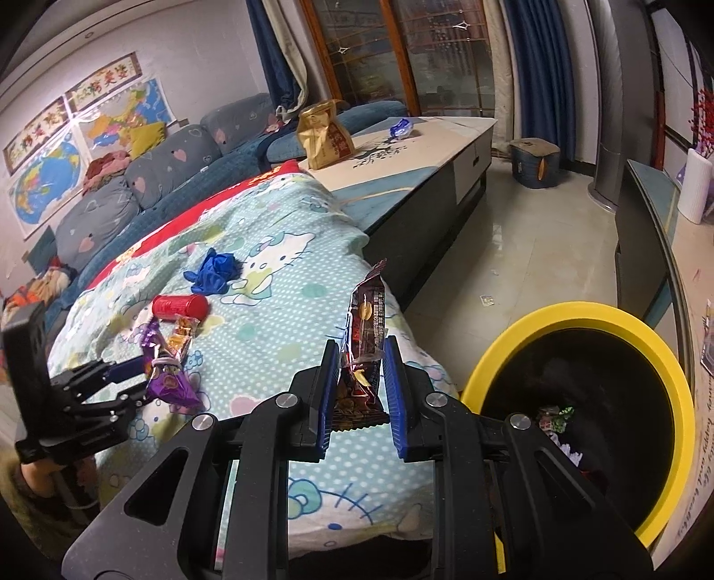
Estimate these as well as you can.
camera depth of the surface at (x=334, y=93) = 89 inches
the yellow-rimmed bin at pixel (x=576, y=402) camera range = 10 inches
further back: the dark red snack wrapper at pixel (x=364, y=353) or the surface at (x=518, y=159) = the surface at (x=518, y=159)
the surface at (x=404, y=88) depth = 74 inches
